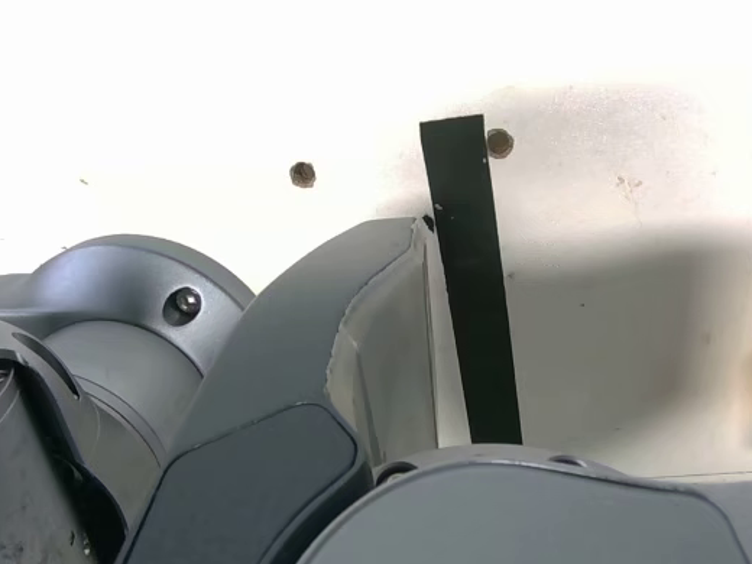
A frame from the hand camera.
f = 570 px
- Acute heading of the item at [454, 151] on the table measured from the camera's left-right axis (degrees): 78
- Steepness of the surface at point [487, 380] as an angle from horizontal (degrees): 1
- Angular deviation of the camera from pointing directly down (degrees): 26
